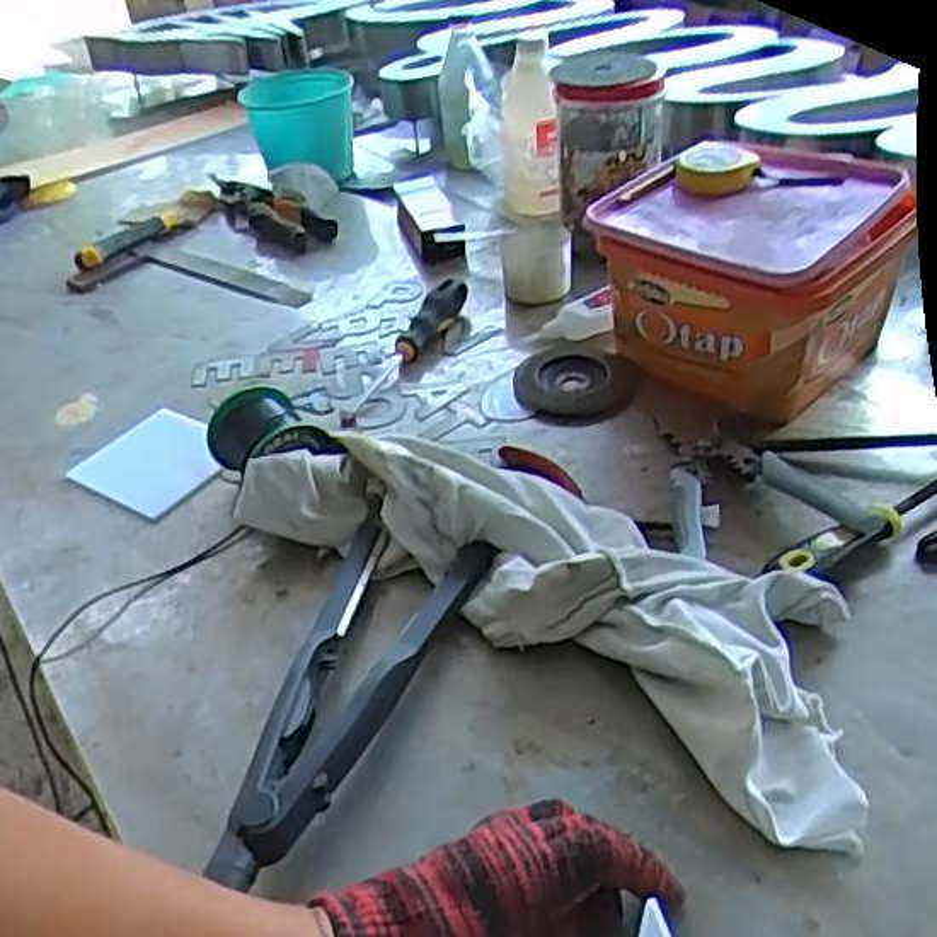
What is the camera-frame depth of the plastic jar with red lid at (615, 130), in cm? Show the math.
Edge pixels: (566, 59), (576, 231)
Real size across the view ~ 17.7 cm
Size in pixels = sqrt((576 - 566)**2 + (231 - 59)**2) = 172 px
Focal length ~ 960 px
Distance = focal length * real size / size in pixels = 960 * 17.7 / 172 = 98.8 cm
